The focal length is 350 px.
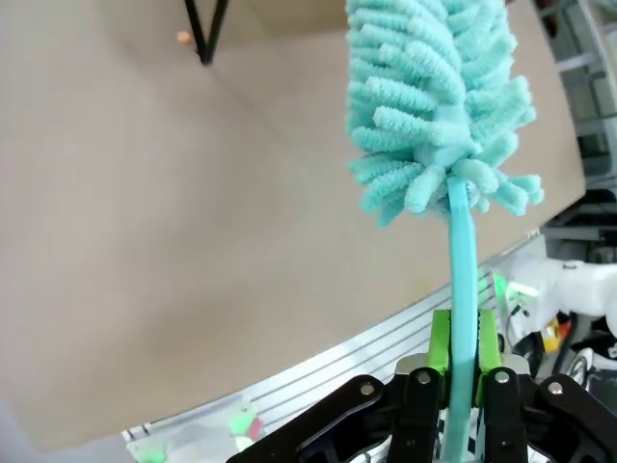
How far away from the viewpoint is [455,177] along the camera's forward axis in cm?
13.1

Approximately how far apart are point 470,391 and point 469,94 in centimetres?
11.8

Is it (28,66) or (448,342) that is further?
(28,66)

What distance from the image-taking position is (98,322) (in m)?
0.328

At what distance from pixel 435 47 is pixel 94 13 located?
394 millimetres

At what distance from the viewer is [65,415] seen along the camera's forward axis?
289mm

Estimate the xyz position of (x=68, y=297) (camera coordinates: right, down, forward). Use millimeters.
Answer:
(-253, 64, 306)

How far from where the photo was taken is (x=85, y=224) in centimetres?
31.8

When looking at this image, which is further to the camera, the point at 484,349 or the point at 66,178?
the point at 66,178

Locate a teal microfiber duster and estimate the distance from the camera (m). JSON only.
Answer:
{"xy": [434, 106], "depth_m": 0.127}

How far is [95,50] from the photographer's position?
306mm

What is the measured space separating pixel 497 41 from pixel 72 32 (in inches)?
16.16

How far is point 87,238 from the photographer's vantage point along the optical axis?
321 mm

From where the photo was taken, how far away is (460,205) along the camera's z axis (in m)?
0.127

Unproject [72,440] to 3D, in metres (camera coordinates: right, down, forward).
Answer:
(-0.272, 0.235, 0.288)

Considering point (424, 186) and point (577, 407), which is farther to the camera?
point (424, 186)

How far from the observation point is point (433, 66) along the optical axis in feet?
0.386

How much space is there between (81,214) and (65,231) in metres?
0.025
